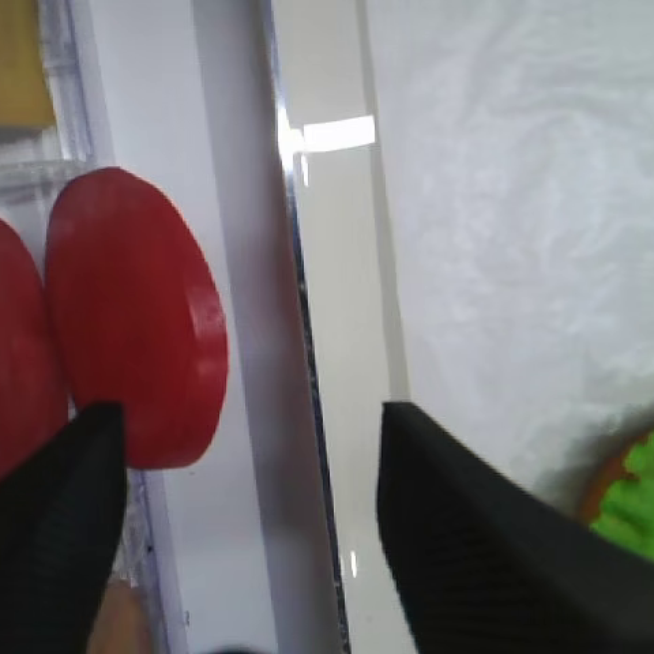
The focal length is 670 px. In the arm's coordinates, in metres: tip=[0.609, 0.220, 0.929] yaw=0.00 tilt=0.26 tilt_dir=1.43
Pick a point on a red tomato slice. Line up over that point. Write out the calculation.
Red tomato slice: pixel (132, 299)
Where the gripper would land: (239, 341)
Gap right in the picture ≈ -0.028 m
Gap up in the picture ≈ 0.022 m
Picture right, in the arm's axes = (cos(yaw), sin(yaw)) = (cos(0.00), sin(0.00)) = (1.000, 0.000)
Picture up, in the arm's axes = (-sin(yaw), cos(yaw)) = (0.000, 1.000)
Move = gap right × picture right + gap up × picture up = -0.028 × (1.000, 0.000) + 0.022 × (0.000, 1.000) = (-0.028, 0.022) m
Goal = tip + move = (0.609, 0.220) + (-0.028, 0.022) = (0.581, 0.242) m
Length of the move = √((-0.028)² + 0.022²) = 0.036 m
Lined up already (within 0.02 m)? 0.036 ≥ 0.02, so no
